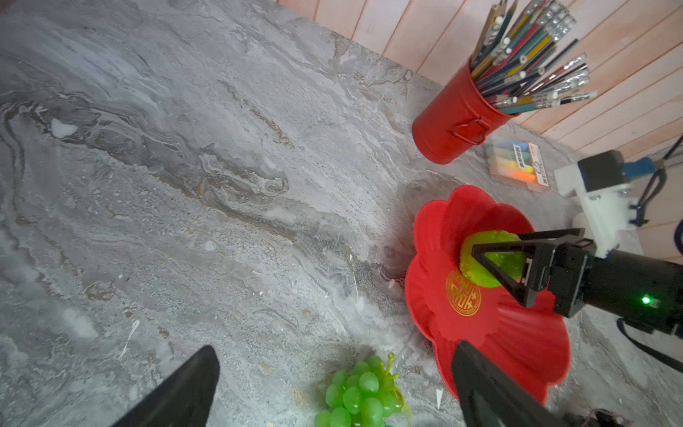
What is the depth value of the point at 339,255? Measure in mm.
About 294mm.

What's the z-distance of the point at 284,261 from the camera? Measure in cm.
About 27.1cm.

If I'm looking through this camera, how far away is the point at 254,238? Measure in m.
About 0.268m.

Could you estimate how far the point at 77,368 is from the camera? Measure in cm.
About 19.4cm.

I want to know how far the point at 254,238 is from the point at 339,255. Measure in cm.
About 10.0cm.

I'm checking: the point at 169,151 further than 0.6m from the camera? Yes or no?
No.

